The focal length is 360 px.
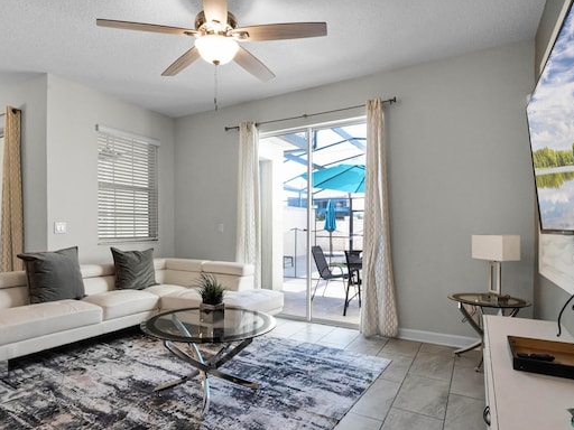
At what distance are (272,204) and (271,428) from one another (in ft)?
11.4

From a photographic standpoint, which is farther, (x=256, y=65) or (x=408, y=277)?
(x=408, y=277)

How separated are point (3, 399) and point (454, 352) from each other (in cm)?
354

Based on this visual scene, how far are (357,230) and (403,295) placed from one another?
89 centimetres

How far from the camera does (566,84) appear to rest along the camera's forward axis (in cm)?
144

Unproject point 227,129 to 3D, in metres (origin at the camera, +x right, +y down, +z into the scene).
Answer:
(-0.84, -1.19, 5.02)

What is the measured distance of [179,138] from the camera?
5508 mm

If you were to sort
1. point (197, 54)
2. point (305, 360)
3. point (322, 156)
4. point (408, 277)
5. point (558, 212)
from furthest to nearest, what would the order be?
point (322, 156) → point (408, 277) → point (305, 360) → point (197, 54) → point (558, 212)

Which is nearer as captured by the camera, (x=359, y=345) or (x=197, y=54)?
(x=197, y=54)

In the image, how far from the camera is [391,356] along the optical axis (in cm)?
327

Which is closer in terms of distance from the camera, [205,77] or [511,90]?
[511,90]

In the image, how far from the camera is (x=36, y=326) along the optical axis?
2.77 m

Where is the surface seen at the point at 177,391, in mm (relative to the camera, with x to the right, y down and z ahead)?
(-765, 1232, 2463)

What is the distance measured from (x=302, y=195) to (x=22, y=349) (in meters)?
3.29

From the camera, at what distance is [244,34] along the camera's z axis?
2410 mm

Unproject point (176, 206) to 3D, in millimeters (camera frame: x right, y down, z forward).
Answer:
(-1711, -129, 5513)

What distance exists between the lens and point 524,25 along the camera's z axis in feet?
10.2

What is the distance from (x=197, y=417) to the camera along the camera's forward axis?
2.13 m

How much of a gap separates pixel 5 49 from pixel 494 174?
15.5 feet

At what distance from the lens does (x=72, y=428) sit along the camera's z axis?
6.47 feet

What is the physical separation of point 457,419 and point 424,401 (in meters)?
0.25

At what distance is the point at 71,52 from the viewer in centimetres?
338

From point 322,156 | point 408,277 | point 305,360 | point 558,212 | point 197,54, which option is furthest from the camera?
point 322,156
